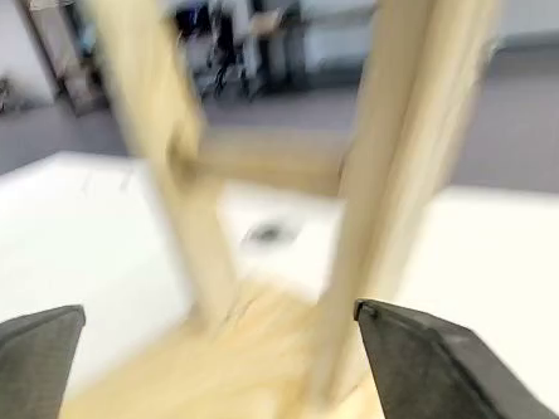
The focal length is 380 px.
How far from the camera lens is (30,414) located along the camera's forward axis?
66 mm

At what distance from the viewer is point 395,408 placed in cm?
8.2

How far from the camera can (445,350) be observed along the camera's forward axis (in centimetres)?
6.6

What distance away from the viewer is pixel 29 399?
0.066 metres

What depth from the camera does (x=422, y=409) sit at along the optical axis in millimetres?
72

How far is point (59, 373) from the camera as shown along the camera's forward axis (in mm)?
79

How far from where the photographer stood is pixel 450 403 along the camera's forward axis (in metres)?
0.064

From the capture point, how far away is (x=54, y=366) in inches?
3.03

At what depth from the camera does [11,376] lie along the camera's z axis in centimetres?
6.1
